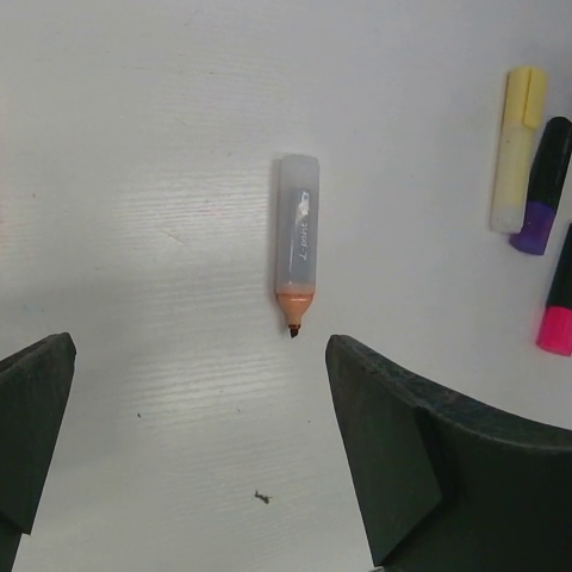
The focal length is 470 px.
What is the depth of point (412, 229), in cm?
30.6
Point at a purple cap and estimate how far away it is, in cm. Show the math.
Position in the image: (530, 241)
Edges: (524, 252), (541, 202)
Span in pixels = sqrt((541 - 524)**2 + (252 - 202)**2) = 53 px
Real span ~ 3.7 cm
Depth = focal length * real span / span in pixels = 470 * 3.7 / 53 = 32.8 cm
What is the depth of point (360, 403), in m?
0.12
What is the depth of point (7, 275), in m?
0.22
